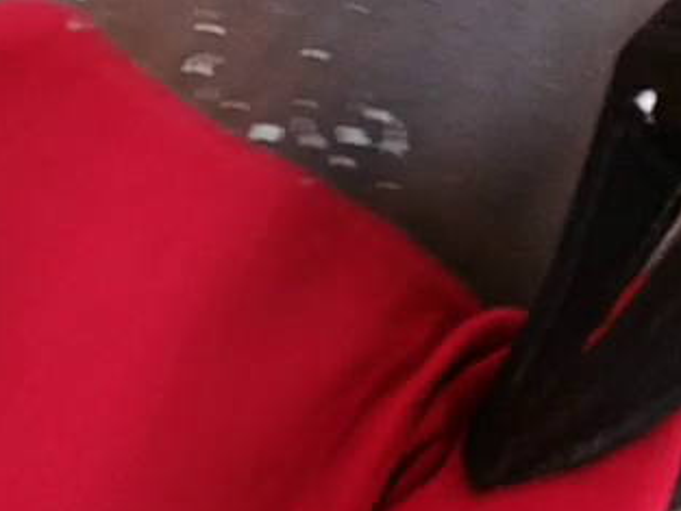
Work out how far the spot at pixel (669, 496) is from the camera's viewpoint.
A. 5.5 cm
B. 15.3 cm
C. 9.2 cm
C.
Distance of the red sock at (103, 372) relative to the spot at pixel (595, 262)?
A. 7.6 cm
B. 3.5 cm
A.
the depth at the spot at pixel (438, 155)?
A. 14.8 cm
B. 38.2 cm
C. 23.7 cm
A.
The red sock at (103, 372): less than 6 cm from camera?
A. Yes
B. No
B.
